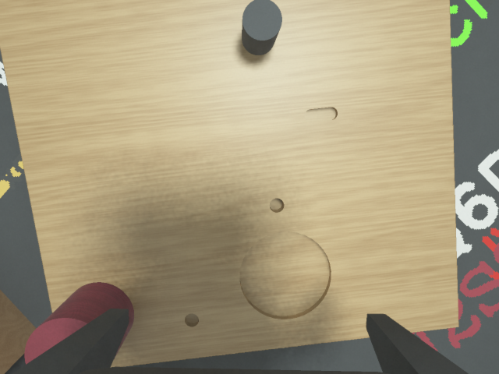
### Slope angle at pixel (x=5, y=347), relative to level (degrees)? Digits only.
90

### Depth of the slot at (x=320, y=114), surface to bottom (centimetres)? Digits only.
0.3

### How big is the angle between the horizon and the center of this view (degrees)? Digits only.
82

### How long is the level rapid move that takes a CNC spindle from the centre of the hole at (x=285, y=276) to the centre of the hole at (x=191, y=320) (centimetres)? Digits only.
5.1

